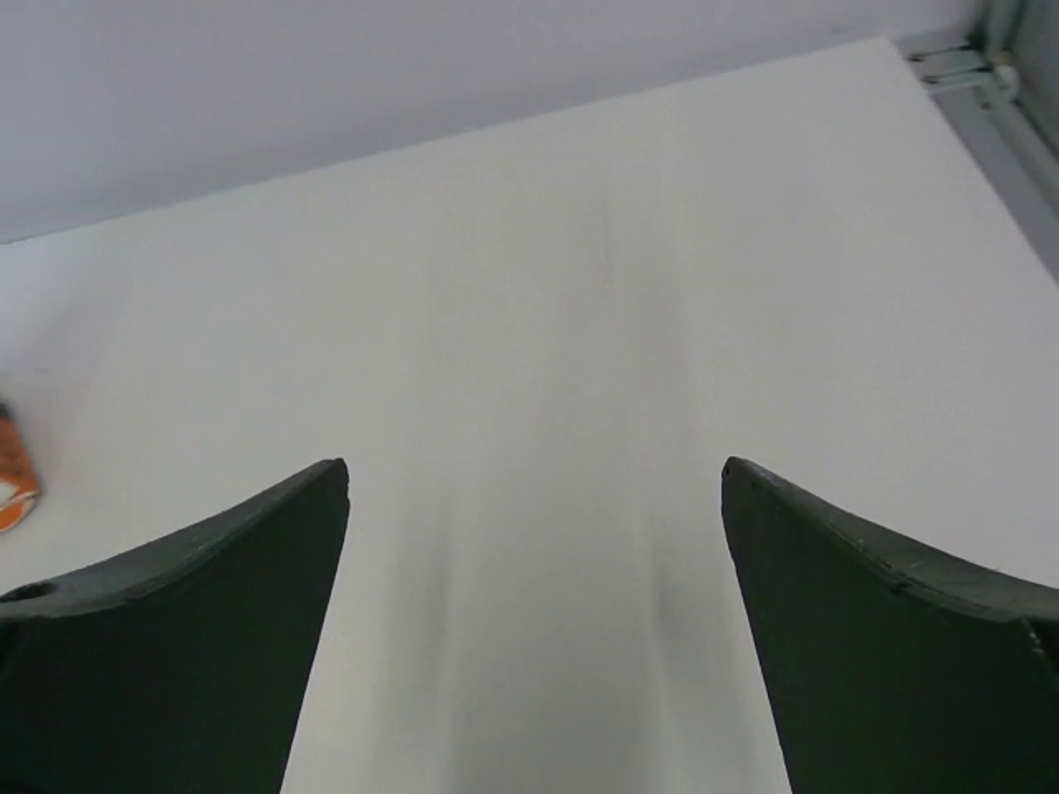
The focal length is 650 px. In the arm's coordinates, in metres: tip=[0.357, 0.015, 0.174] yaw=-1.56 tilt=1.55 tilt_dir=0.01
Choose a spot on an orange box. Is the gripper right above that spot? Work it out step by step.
Orange box: at (20, 487)
Spot straight below the gripper: (627, 665)
Gap right in the image: about -0.358 m
Gap up in the image: about 0.123 m
Image right, in the arm's axes = (cos(yaw), sin(yaw)) = (cos(-1.56), sin(-1.56)) = (0.011, -1.000)
Image up, in the arm's axes = (-sin(yaw), cos(yaw)) = (1.000, 0.011)
Move = gap right * image right + gap up * image up = -0.358 * (0.011, -1.000) + 0.123 * (1.000, 0.011) = (0.119, 0.359) m
Target = tip + move = (0.357, 0.015) + (0.119, 0.359) = (0.476, 0.374) m
Length of the move = sqrt(0.119^2 + 0.359^2) = 0.378 m
Lined up (within 0.02 m)? 0.378 >= 0.02, so no
